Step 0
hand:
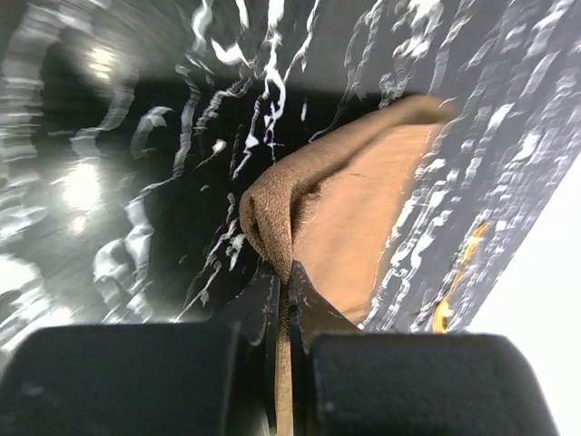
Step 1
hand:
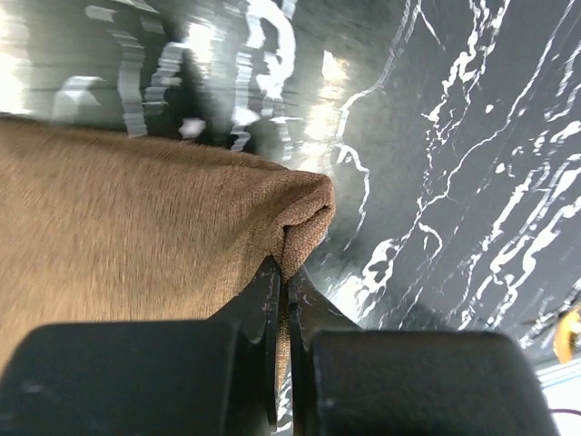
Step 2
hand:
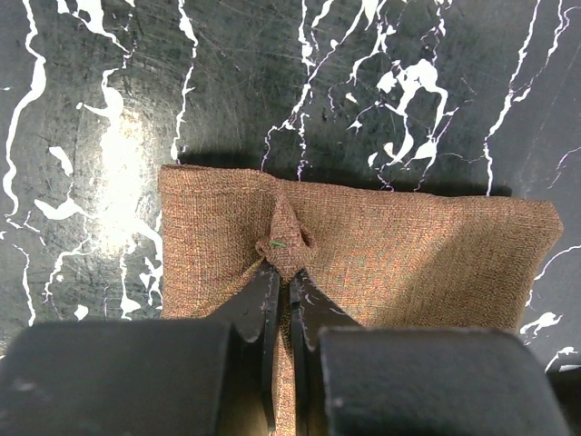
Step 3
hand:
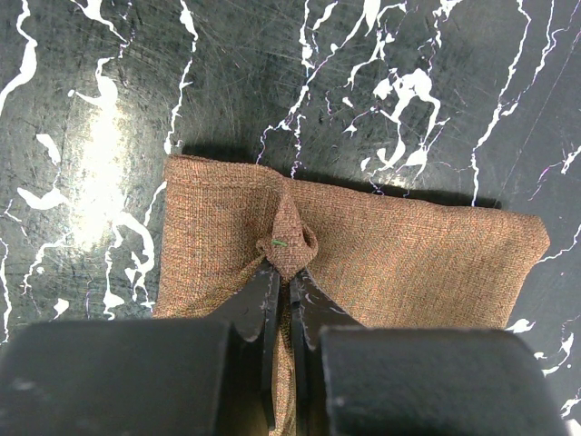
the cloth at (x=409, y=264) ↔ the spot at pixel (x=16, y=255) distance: 16.8 cm
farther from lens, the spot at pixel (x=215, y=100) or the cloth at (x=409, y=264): the cloth at (x=409, y=264)
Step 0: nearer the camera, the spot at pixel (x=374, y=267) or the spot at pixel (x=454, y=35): the spot at pixel (x=454, y=35)
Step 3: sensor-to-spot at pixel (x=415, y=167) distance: 15.6 cm
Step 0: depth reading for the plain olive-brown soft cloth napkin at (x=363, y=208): 28.2 cm
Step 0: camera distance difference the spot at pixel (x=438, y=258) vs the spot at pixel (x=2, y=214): 31.6 cm
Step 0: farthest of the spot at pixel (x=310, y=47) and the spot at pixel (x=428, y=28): the spot at pixel (x=428, y=28)
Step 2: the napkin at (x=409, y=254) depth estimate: 16.2 cm
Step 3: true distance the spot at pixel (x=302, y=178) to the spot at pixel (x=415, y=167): 5.1 cm
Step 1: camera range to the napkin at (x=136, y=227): 13.2 cm
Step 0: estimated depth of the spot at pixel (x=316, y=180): 21.8 cm
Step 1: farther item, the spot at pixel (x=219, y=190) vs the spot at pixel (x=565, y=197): the spot at pixel (x=565, y=197)
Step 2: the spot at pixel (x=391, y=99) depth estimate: 14.2 cm
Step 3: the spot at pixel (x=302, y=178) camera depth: 15.0 cm
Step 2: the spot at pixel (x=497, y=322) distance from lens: 18.2 cm
